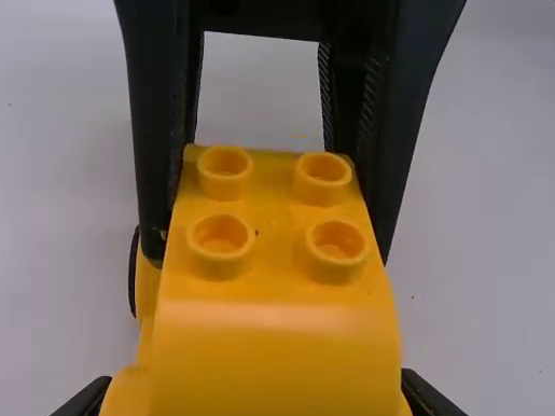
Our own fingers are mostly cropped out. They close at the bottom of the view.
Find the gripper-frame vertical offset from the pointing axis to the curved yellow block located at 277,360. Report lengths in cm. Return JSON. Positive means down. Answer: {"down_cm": -3.5}
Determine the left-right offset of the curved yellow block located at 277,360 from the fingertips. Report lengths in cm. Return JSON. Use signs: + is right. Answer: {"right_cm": 0.3}
